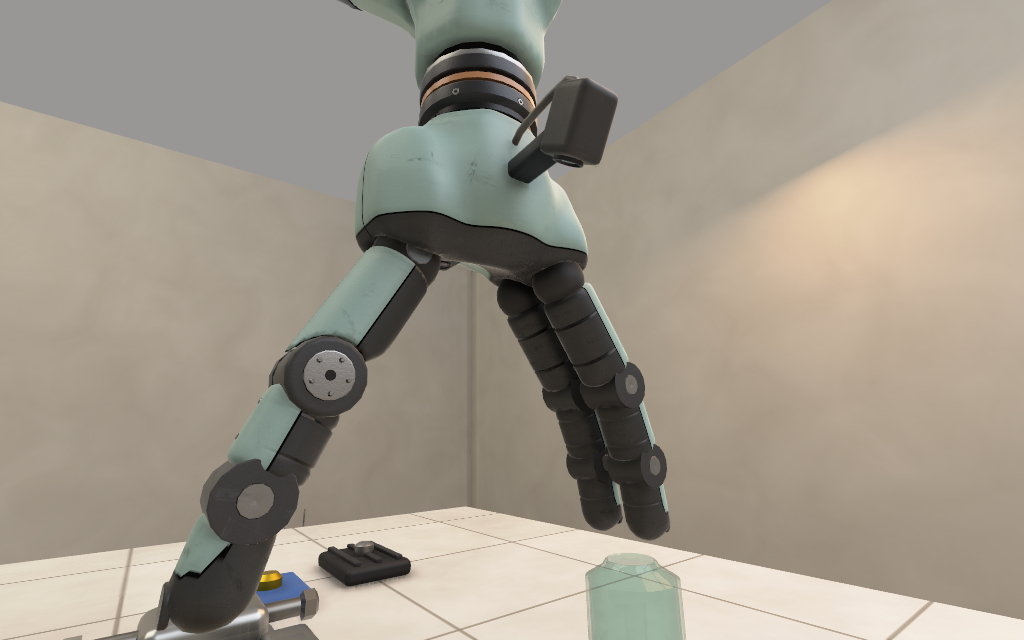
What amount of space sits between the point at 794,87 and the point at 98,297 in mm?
3420

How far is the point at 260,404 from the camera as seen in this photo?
0.147m

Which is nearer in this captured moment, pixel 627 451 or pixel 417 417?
pixel 627 451

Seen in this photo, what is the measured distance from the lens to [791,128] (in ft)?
6.193

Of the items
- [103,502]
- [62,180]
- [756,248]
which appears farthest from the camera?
[62,180]

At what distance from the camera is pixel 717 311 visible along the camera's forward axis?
2.039 m

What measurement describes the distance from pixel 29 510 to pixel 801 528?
3.236 m

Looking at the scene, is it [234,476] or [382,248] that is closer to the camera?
[234,476]

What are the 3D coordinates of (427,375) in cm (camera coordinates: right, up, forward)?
(-62.1, -40.8, 337.5)

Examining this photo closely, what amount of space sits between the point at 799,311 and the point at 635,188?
43.29 inches

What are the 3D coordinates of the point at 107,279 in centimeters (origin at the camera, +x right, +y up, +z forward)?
(-210.0, 21.0, 238.2)

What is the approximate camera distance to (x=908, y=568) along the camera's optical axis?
1.427 m

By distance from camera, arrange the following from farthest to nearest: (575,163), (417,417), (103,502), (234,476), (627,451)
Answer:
(417,417), (103,502), (627,451), (575,163), (234,476)

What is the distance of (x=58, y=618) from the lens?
52.1 centimetres

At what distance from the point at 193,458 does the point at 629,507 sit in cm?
290.1

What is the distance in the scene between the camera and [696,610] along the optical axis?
1.664ft

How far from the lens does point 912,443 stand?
1458 mm

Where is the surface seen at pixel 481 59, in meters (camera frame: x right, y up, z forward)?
(-0.014, 0.118, 0.209)

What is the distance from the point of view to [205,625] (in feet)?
0.411

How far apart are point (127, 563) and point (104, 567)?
0.095ft

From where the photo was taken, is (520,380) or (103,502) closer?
(103,502)

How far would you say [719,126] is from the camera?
2153mm

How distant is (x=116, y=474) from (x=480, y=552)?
2.419 meters
